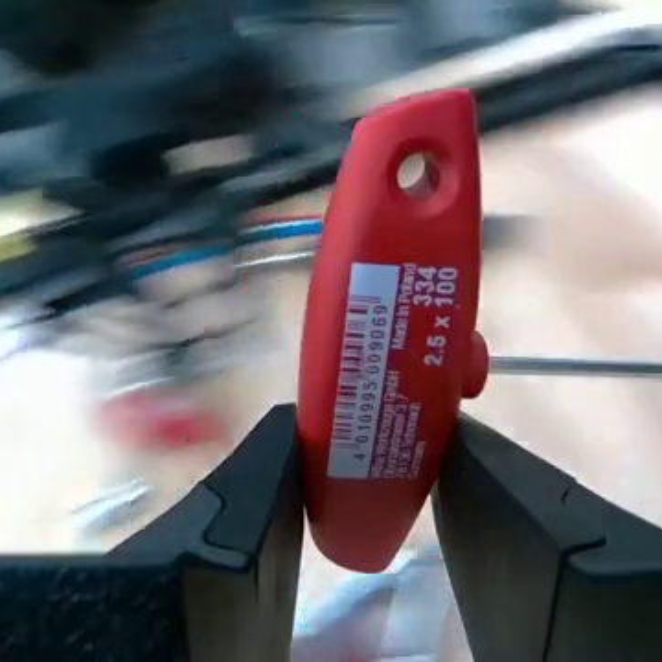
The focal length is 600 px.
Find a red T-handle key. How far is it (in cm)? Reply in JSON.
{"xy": [394, 359], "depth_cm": 8.3}
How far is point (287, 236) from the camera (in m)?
0.474
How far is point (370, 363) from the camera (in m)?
0.083
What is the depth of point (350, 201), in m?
0.078
